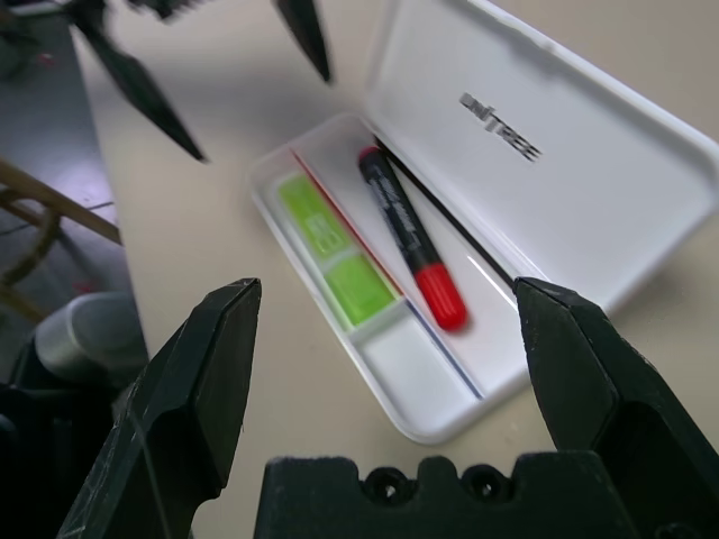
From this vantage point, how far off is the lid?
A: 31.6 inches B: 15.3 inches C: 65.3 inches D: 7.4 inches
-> D
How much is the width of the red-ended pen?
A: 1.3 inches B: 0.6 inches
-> B
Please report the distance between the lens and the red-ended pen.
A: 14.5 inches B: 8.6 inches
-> B
